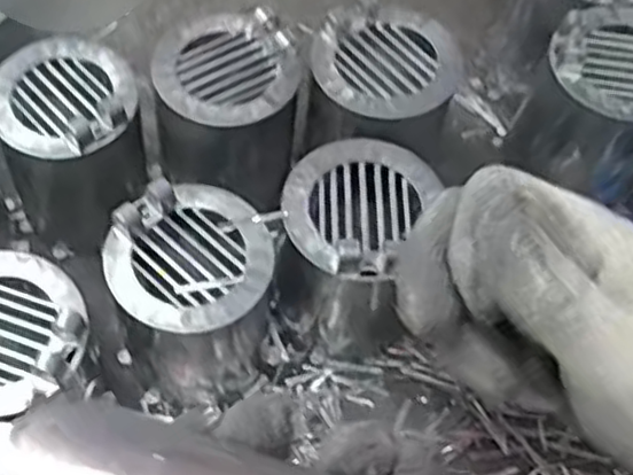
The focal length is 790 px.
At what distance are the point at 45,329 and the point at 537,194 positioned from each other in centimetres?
23.3

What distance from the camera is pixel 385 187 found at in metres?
0.44

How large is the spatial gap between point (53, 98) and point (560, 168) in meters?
0.32

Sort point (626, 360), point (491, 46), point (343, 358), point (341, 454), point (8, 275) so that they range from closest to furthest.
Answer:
point (341, 454) < point (626, 360) < point (8, 275) < point (343, 358) < point (491, 46)

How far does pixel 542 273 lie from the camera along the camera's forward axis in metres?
0.27

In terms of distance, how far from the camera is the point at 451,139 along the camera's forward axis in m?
0.60

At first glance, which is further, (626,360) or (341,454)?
(626,360)

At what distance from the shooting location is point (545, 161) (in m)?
0.55

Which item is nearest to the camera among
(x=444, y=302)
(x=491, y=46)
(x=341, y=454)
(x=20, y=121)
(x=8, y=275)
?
(x=341, y=454)

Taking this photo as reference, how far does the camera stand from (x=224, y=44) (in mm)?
490

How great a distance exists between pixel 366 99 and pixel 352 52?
0.127 ft

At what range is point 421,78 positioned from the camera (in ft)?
1.60

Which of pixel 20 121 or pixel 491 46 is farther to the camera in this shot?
pixel 491 46

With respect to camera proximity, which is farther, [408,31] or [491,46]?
[491,46]

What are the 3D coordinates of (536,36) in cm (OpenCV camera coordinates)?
(14.4, -13.4, 57.2)

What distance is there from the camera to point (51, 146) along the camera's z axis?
432 mm

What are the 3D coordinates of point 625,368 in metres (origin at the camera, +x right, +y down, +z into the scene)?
(0.100, 0.044, 0.277)

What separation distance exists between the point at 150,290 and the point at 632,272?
8.60 inches

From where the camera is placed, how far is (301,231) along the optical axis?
421 mm

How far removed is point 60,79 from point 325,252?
19.1 centimetres

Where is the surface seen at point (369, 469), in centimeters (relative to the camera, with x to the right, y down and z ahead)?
(1.5, 6.9, 23.4)

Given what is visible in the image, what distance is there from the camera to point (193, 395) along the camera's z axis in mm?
470

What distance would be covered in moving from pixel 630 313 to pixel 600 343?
0.070 ft
